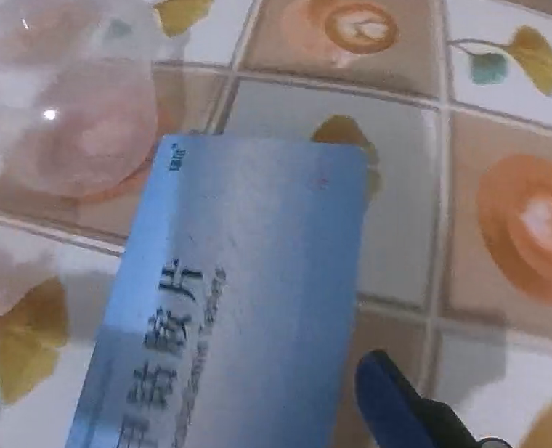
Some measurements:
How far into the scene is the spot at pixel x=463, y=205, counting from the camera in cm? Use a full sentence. The picture puts the spot at pixel x=463, y=205 at a depth of 15.6 centimeters.
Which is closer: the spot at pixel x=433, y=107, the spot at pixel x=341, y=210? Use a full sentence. The spot at pixel x=433, y=107 and the spot at pixel x=341, y=210 differ in depth, and the closer of them is the spot at pixel x=341, y=210.
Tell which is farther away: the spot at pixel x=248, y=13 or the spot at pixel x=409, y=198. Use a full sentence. Comparing the spot at pixel x=248, y=13 with the spot at pixel x=409, y=198, the object at greater depth is the spot at pixel x=248, y=13.
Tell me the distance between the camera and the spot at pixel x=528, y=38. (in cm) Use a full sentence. The distance from the camera to the spot at pixel x=528, y=38 is 19.4 centimeters.
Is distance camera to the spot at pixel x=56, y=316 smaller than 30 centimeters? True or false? true
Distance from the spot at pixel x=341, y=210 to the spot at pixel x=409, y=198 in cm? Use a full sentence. The real-world distance between the spot at pixel x=409, y=198 and the spot at pixel x=341, y=210 is approximately 5.0 centimeters.
